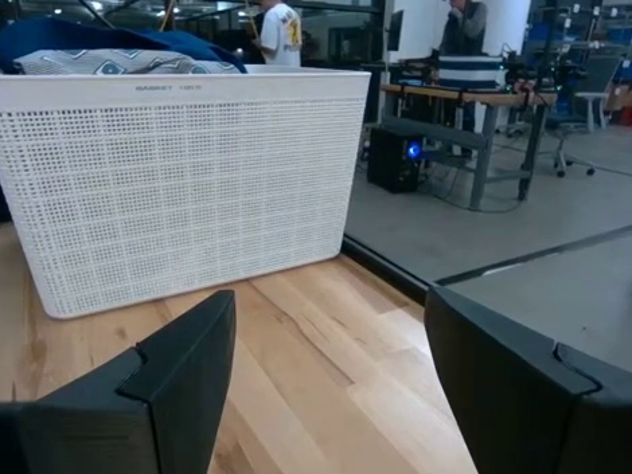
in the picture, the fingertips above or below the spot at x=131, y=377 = above
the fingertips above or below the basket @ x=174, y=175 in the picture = below
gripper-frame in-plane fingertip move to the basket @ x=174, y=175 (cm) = left by 12.5, down by 2.7
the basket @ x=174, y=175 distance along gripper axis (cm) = 29.5
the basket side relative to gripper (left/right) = left
